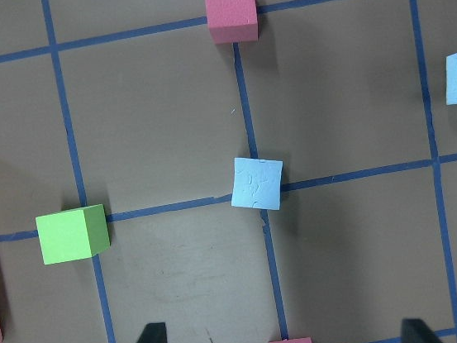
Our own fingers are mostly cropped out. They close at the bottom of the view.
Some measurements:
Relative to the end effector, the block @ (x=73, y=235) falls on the left.
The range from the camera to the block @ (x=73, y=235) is 18.5 in.
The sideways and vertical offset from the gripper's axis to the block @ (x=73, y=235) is 9.2 in left and 1.2 in down.
